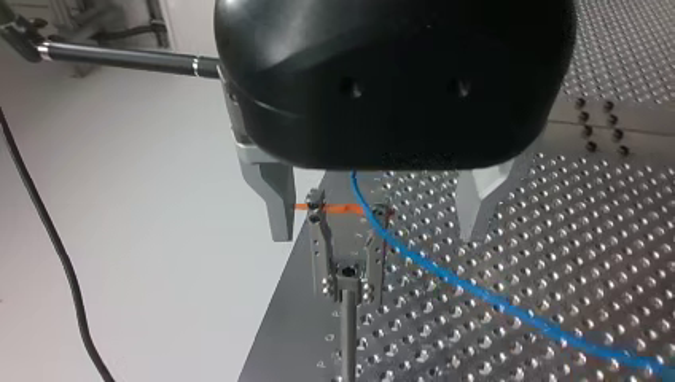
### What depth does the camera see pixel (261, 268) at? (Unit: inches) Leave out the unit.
52.5

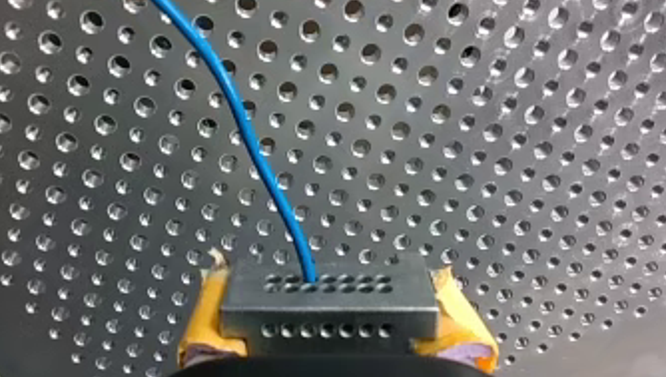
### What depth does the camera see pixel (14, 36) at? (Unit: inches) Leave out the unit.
9.7

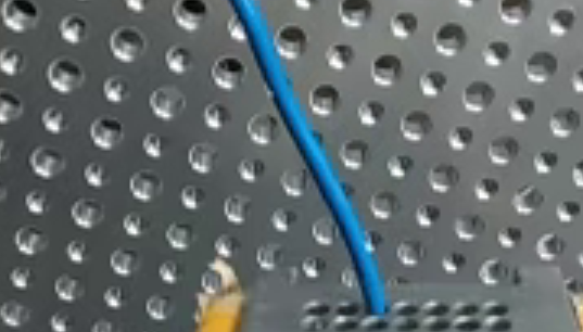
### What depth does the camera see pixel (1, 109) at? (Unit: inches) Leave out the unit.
11.3

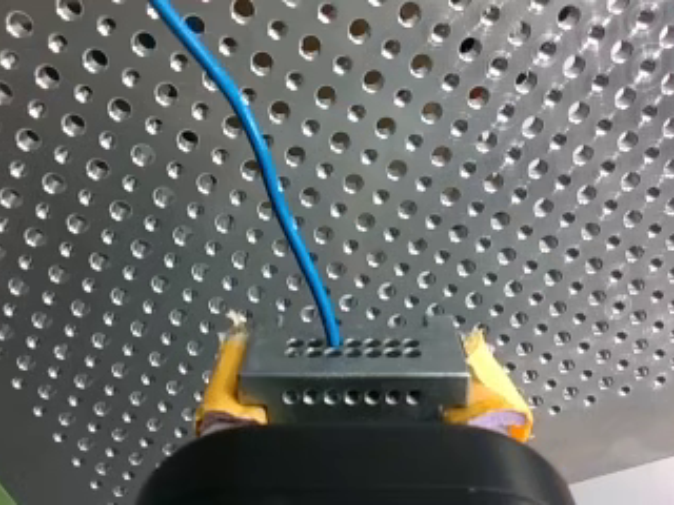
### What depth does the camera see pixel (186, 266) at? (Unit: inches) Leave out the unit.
11.6

